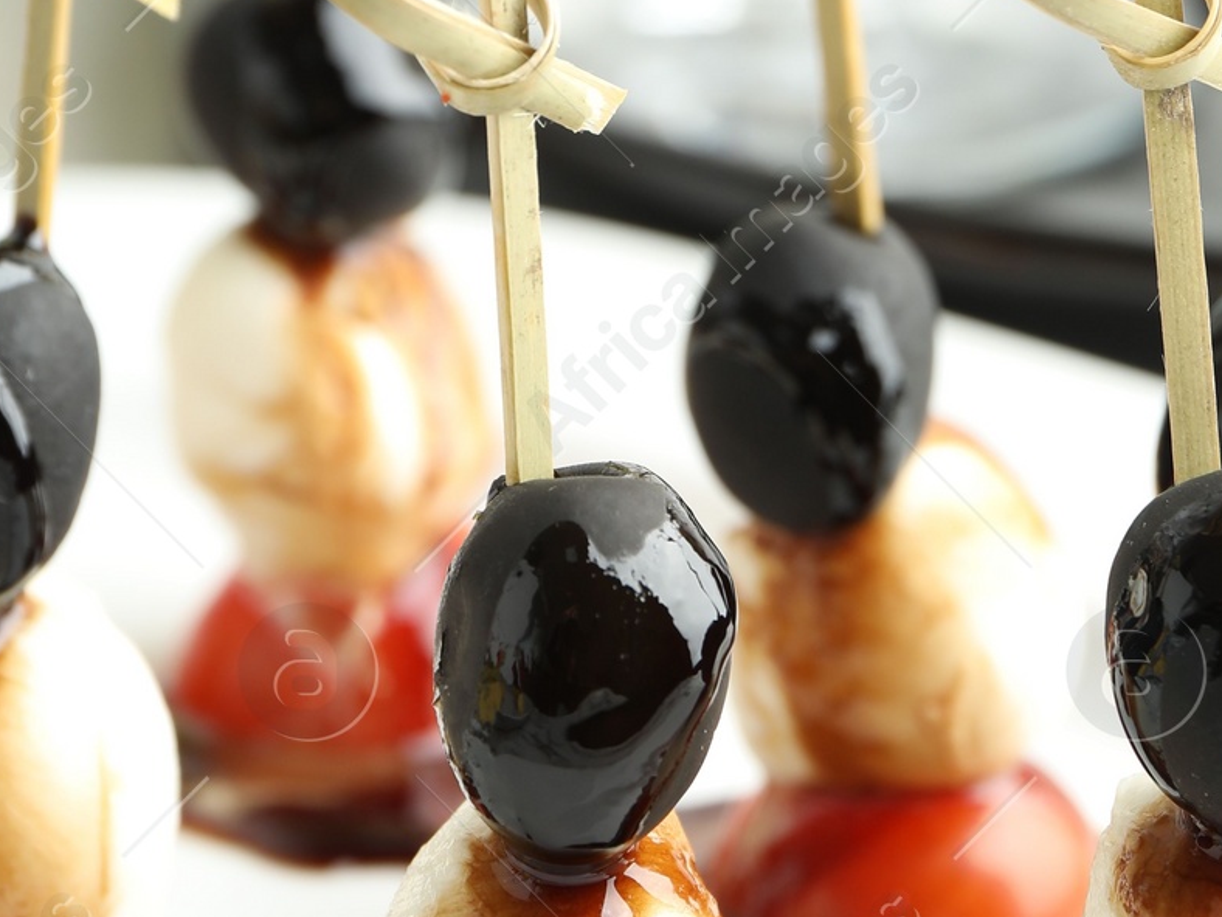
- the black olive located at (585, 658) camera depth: 37.4cm
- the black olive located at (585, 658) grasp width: 1.6cm
